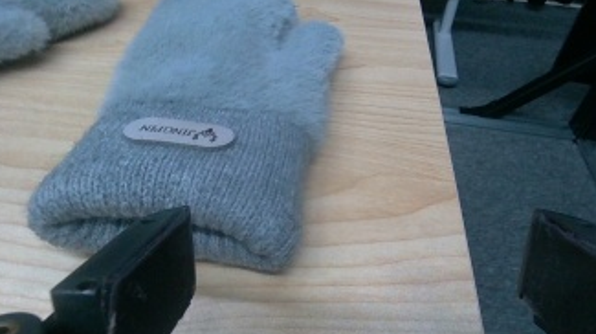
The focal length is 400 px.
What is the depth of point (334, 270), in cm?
14.2
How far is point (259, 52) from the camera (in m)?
0.193
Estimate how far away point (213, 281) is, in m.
0.136
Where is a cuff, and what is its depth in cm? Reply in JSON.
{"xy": [186, 184], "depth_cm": 12.3}
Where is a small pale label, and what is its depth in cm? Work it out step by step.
Position in the image: (178, 133)
Opposite edges: (125, 126), (233, 138)
Span in the image = √((233 - 125)² + (138 - 126)²) = 109 px
Real span ≈ 3.7 cm
Depth = focal length × real span / span in the image = 400 × 3.7 / 109 = 13.6 cm
